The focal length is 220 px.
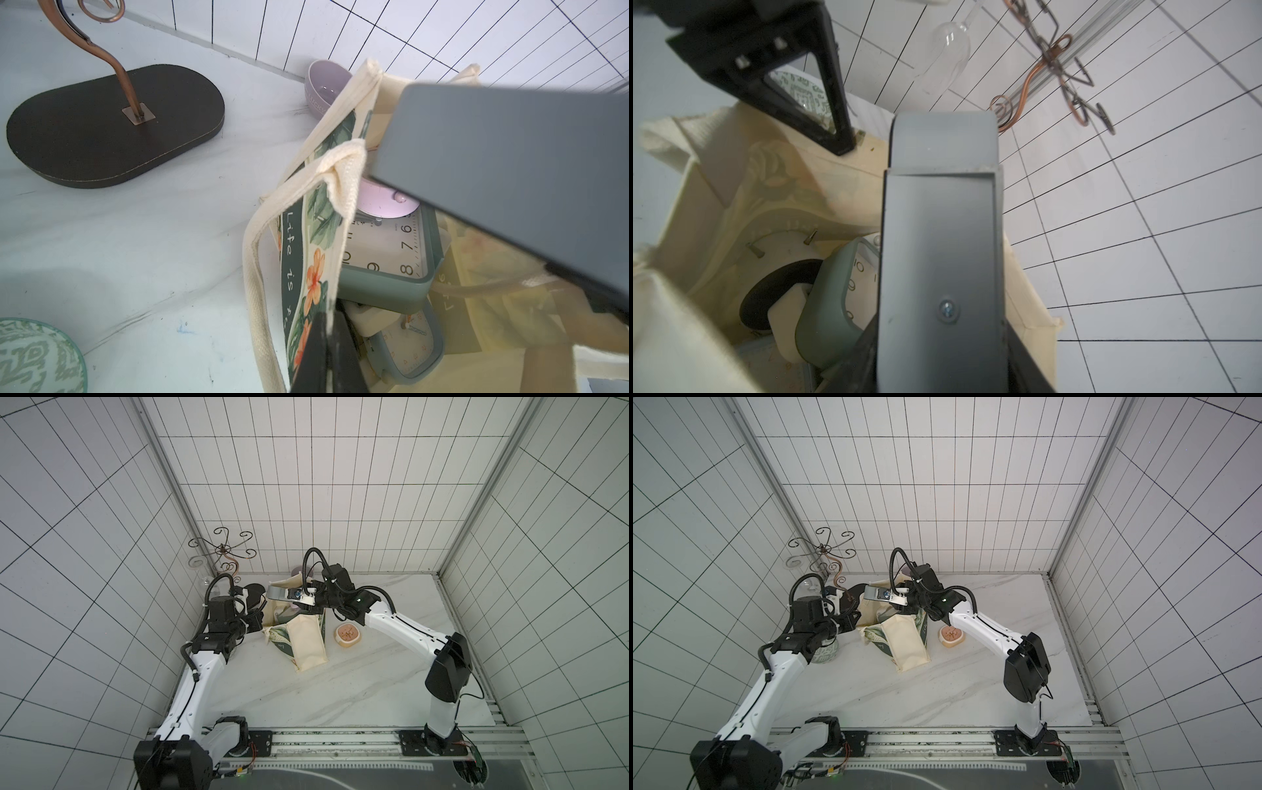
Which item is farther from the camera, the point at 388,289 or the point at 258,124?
the point at 258,124

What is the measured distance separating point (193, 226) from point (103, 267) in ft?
0.288

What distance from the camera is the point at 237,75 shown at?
38.9 cm

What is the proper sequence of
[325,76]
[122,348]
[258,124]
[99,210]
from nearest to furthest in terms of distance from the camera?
[122,348] < [99,210] < [258,124] < [325,76]

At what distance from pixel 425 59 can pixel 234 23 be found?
383 millimetres

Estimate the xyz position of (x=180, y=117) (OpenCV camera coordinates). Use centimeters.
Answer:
(-19.8, -10.3, 30.1)

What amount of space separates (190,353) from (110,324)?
8.0cm

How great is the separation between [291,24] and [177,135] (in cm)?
27.4

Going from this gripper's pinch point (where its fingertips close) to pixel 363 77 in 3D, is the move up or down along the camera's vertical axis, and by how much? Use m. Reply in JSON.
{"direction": "up", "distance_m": 0.106}

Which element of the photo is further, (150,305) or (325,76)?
(325,76)

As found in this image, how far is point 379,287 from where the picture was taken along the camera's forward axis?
18.4cm

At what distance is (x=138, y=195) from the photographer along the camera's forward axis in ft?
0.859

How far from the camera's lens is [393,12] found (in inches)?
15.50

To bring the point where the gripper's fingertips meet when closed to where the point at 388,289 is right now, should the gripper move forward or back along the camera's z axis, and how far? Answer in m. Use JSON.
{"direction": "forward", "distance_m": 0.088}

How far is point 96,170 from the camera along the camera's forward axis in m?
0.239

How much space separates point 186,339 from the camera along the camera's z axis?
235 mm

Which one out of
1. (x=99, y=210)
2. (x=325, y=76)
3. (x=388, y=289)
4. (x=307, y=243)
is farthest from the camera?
(x=325, y=76)

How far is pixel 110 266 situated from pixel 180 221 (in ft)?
0.242

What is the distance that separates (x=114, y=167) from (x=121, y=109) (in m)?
0.074

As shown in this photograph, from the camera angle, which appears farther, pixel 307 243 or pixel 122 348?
pixel 122 348

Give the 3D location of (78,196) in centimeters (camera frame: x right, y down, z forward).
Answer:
(-26.7, -0.2, 23.8)

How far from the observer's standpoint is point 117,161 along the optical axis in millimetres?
250

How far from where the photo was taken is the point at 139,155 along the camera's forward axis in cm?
26.2

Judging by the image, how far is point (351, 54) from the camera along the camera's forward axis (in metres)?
0.452

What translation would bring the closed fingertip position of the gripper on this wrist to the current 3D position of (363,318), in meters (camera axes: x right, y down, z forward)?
(0.035, 0.054, 0.107)

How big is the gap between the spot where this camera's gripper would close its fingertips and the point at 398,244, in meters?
0.127

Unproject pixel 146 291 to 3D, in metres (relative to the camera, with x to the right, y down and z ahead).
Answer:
(-0.192, 0.094, 0.234)
